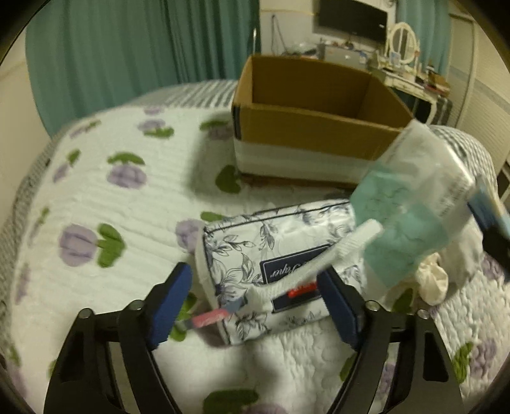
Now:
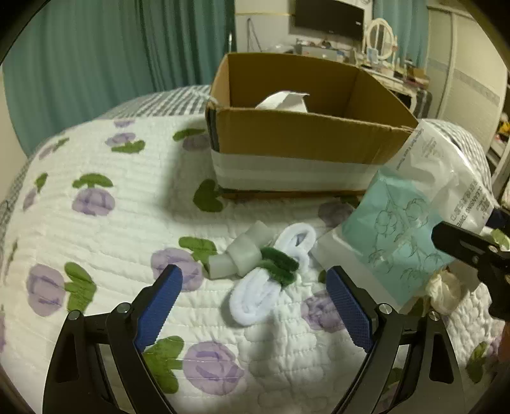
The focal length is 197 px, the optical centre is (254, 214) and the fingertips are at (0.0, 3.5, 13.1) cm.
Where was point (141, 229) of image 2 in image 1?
[169, 202]
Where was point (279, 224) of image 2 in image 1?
[288, 207]
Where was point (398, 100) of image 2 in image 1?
[402, 105]
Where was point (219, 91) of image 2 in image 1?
[243, 90]
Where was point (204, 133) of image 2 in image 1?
[228, 125]
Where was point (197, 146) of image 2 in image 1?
[221, 136]
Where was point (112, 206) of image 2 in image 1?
[144, 181]
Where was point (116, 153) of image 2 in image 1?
[148, 137]
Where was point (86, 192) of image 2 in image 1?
[120, 168]
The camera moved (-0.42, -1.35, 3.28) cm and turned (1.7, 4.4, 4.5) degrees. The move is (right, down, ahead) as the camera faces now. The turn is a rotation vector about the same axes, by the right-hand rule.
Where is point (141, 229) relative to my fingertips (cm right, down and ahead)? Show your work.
In image 1: (169, 202)
Lens distortion: too large to triangulate
Depth by eye: about 16.0 cm
Right of the camera: about -10.4 cm
Down from the camera: about 1.4 cm
Offset = (right, down, depth) - fingertips = (-10.4, 1.4, 16.0) - (0.0, 3.5, 13.1) = (-10.4, -2.1, 2.9) cm
Between the fingers? no
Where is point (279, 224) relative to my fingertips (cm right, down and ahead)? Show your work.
In image 1: (288, 207)
Lens distortion: small
Corrected for the turn = (288, 207) rotated by (-1.7, -4.4, -4.5) degrees = (272, 211)
Disparity in y = 211 - 224 = -13 px
Pixels from centre = 211 - 214 = -3 px
Depth = (focal length * move down - pixels from centre * move ahead) / disparity = (197 * (-1.35) - (-3) * 3.28) / (-13) = (-265.95 - (-9.84)) / (-13) = -256.11 / (-13) = 19.7 cm
Right of the camera = (x - centre x) * depth / focal length = (279 - 254) * 19.7 / 197 = 2.5 cm
Down from the camera = (y - centre y) * depth / focal length = (224 - 214) * 19.7 / 197 = 1.0 cm
Offset = (right, down, depth) - fingertips = (2.5, 1.0, 19.7) - (0.0, 3.5, 13.1) = (2.5, -2.5, 6.6) cm
Between the fingers? no
